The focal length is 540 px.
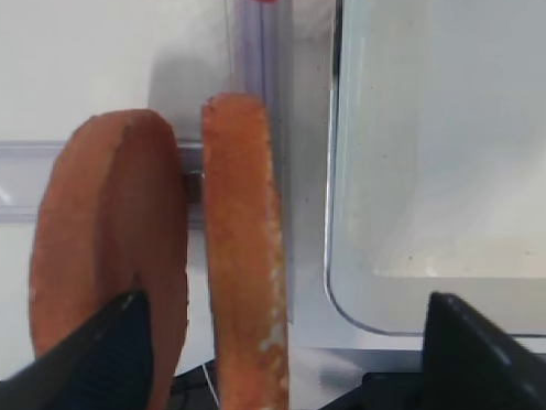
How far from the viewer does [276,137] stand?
19.9 centimetres

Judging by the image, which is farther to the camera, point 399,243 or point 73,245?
point 399,243

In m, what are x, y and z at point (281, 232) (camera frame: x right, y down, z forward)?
(0.002, 0.006, 0.117)

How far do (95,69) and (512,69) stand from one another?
14.3cm

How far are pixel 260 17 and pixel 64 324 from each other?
0.368 feet

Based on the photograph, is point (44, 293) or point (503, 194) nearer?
point (44, 293)

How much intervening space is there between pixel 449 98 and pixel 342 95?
0.124ft

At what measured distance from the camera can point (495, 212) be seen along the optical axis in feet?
0.691

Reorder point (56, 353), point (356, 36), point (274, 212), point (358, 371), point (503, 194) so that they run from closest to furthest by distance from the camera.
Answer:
point (56, 353), point (274, 212), point (356, 36), point (503, 194), point (358, 371)

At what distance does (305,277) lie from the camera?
0.231 meters

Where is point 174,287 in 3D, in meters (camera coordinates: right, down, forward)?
(-0.033, 0.027, 0.181)

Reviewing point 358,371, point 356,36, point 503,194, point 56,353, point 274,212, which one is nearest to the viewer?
point 56,353

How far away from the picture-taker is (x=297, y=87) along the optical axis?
18.9cm

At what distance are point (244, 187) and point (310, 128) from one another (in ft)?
0.282

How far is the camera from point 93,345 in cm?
9.3

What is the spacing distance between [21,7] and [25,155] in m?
0.055

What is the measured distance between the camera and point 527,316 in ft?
0.705

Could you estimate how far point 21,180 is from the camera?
0.697 feet

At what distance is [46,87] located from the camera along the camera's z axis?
0.193m

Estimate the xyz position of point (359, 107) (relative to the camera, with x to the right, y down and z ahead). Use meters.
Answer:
(0.031, -0.035, 0.192)

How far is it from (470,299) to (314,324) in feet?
0.223

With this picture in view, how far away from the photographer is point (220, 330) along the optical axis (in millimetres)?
119

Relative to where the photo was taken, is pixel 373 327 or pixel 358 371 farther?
pixel 358 371
